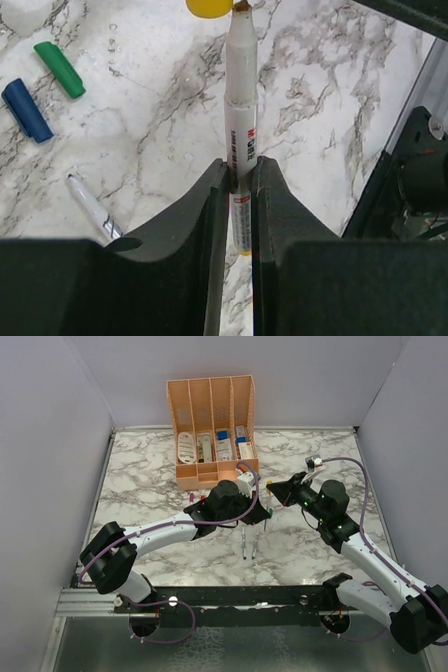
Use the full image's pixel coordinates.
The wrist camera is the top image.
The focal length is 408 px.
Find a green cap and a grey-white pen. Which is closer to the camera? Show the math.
Green cap: at (59, 69), depth ~ 27.0 cm
Grey-white pen: at (240, 97), depth ~ 11.4 cm
Comparison: 11.4 < 27.0
Answer: grey-white pen
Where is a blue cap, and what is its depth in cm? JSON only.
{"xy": [27, 110], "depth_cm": 25.3}
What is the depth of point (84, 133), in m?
0.278
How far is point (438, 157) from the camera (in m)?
0.406
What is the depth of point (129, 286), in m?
0.045
